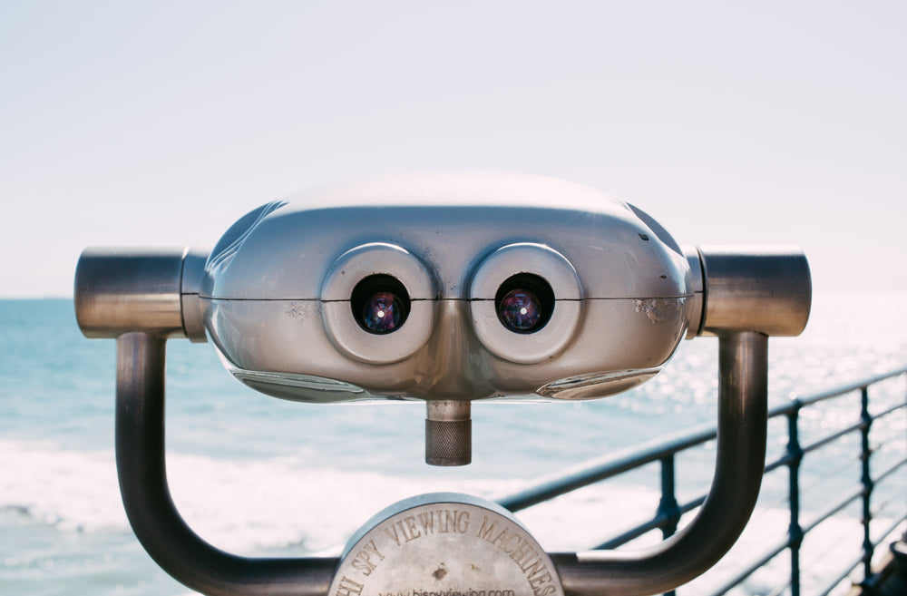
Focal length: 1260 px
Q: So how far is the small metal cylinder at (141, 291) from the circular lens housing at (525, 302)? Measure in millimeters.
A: roughly 219 millimeters
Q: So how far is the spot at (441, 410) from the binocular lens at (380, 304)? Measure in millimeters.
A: roughly 105 millimeters
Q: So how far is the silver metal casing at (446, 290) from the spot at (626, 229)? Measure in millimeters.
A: roughly 92 millimeters
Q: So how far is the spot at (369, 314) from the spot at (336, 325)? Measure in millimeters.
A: roughly 19 millimeters
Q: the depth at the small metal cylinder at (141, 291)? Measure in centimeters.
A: roughly 67.1 centimeters
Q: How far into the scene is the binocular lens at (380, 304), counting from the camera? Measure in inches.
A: roughly 22.7 inches
